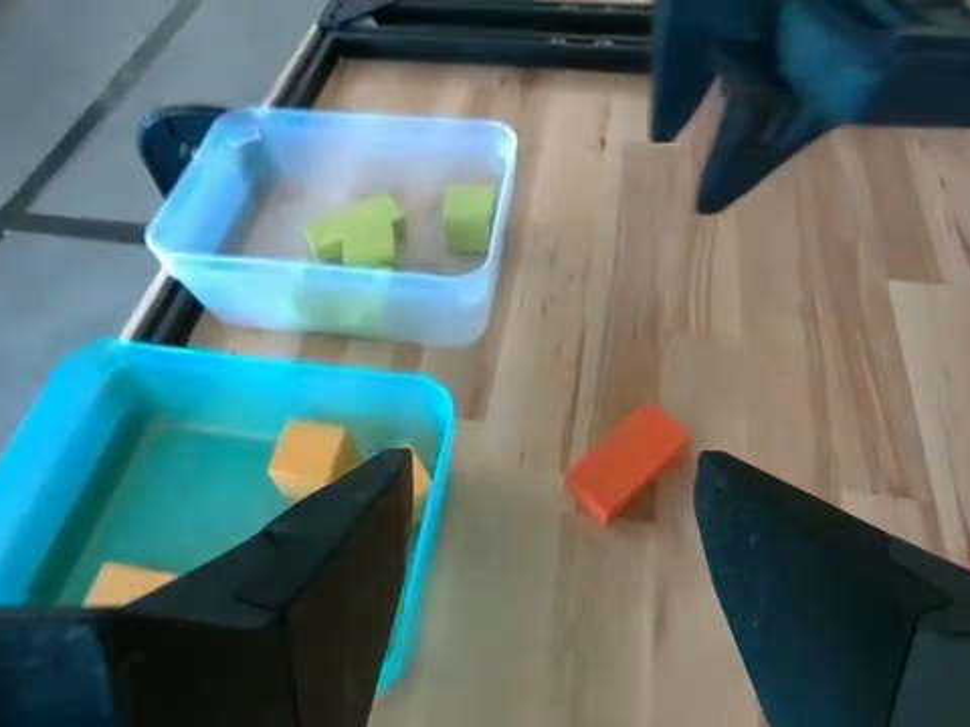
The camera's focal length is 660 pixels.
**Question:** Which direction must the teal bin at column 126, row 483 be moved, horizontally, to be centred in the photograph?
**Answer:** Right.

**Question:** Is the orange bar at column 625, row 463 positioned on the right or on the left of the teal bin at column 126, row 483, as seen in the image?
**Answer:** Right.

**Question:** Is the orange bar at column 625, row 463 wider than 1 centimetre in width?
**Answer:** Yes.

